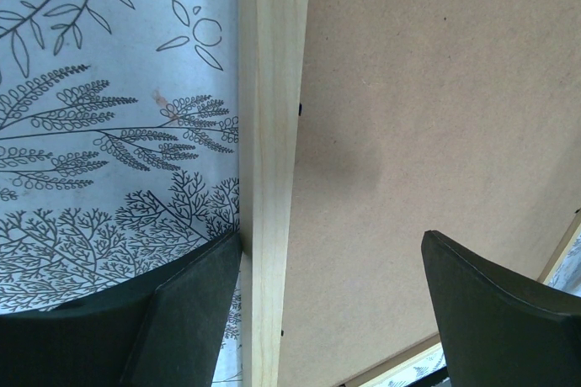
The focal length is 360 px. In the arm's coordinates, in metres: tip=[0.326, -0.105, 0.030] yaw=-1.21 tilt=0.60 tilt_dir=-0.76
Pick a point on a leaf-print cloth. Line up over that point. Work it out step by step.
Leaf-print cloth: at (109, 121)
Where the gripper would land: (315, 214)
Error right in the picture ~ -0.063 m
Error up in the picture ~ 0.058 m
Picture right, in the arm's axes = (cos(yaw), sin(yaw)) = (cos(-1.21), sin(-1.21)) = (0.353, -0.936)
Picture up, in the arm's axes = (-sin(yaw), cos(yaw)) = (0.936, 0.353)
Move = error right * picture right + error up * picture up = -0.063 * (0.353, -0.936) + 0.058 * (0.936, 0.353) = (0.032, 0.079) m
Goal = tip + move = (0.326, -0.105) + (0.032, 0.079) = (0.358, -0.026) m
Length of the move = sqrt(0.032**2 + 0.079**2) = 0.085 m
Lined up to begin with (within 0.02 m)? 0.085 >= 0.02, so no
